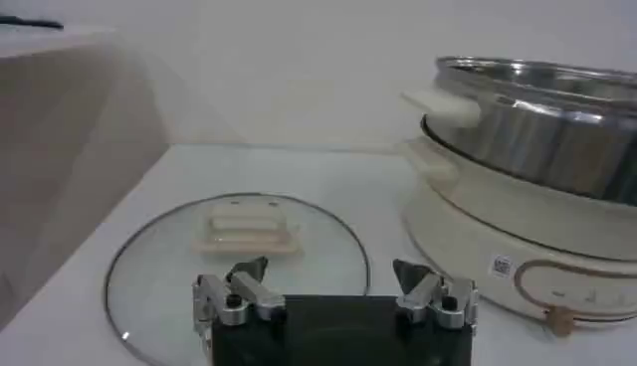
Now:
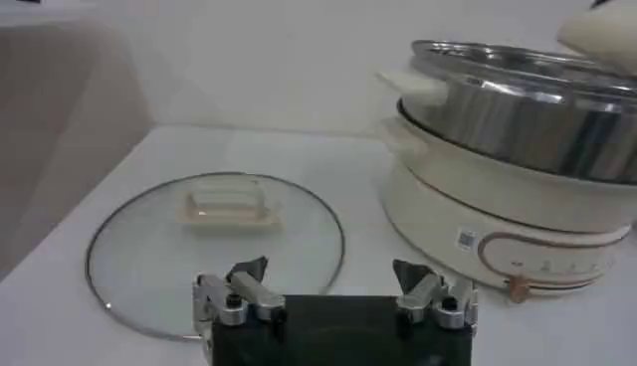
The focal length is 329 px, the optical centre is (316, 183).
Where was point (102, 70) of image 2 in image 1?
[119, 90]
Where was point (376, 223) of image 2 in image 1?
[400, 246]
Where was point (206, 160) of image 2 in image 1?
[223, 180]
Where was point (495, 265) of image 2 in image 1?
[534, 294]
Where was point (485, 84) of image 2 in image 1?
[517, 103]
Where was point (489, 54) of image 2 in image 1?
[516, 69]
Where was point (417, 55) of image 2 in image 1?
[442, 72]
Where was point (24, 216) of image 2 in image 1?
[41, 235]
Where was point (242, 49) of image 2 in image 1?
[258, 67]
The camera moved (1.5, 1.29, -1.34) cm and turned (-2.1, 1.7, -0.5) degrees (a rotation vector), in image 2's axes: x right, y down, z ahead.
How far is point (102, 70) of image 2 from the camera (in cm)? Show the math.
Match in image 1: (119, 90)
Lens distortion: small
With the camera's turn undone = (119, 90) rotated by (2.1, -1.7, 0.5) degrees = (104, 73)
Parallax in y = 73 - 70 = 3 px, too small to triangulate
Estimated depth ≈ 61.3 cm
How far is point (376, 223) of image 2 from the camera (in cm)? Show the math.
Match in image 1: (400, 246)
Lens distortion: small
With the camera's turn undone = (400, 246) rotated by (2.1, -1.7, 0.5) degrees = (389, 234)
Parallax in x = 389 - 376 = 13 px
Pixels from centre = 389 - 316 = 73 px
Depth = (focal length · move right - pixels from centre · move ahead) / parallax = (329 · 1.5 - 73 · (-1.34)) / 13 = (493.5 - (-97.82)) / 13 = 591.32 / 13 = 45.5 cm
